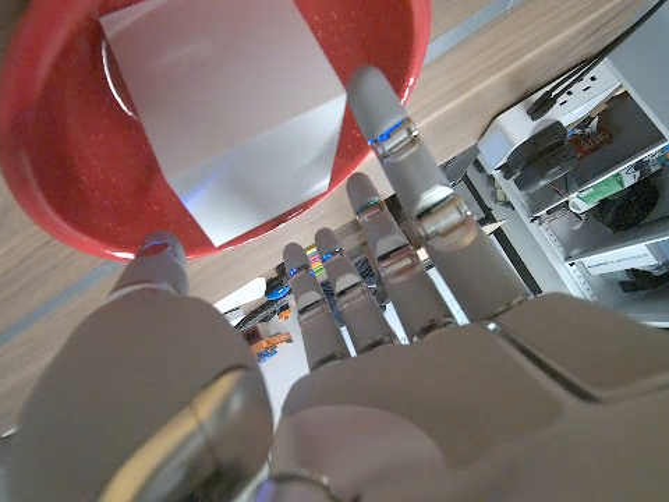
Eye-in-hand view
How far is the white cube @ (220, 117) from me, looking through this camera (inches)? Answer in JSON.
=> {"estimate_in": 3.8}
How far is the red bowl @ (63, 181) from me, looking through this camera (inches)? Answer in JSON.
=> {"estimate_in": 4.0}
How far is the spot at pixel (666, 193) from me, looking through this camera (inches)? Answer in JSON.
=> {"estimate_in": 66.9}
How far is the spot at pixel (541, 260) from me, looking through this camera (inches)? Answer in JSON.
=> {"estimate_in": 80.2}
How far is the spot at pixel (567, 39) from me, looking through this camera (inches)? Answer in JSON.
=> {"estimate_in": 13.9}
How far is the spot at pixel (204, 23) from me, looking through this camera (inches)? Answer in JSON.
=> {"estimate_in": 3.9}
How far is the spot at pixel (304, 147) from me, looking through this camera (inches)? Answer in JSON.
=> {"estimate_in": 4.6}
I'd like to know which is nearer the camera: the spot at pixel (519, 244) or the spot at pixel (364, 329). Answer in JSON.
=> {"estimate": "spot at pixel (364, 329)"}
